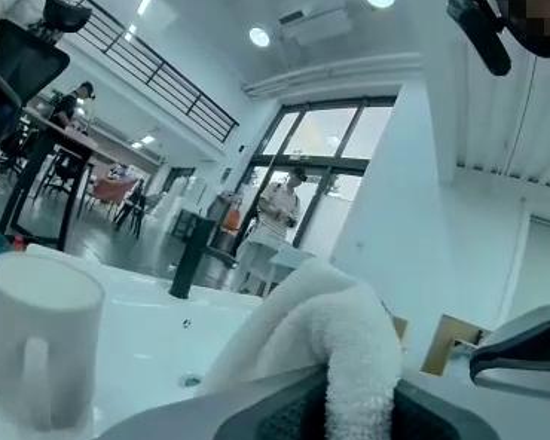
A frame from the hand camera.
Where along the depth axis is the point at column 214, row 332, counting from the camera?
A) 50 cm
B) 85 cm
A)

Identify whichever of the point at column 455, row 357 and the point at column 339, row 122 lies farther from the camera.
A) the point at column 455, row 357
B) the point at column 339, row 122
B)

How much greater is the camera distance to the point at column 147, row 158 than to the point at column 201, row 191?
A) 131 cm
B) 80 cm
A)

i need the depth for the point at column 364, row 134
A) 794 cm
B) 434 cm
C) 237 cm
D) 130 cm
B)

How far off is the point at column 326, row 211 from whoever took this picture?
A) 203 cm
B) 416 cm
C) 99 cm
B)

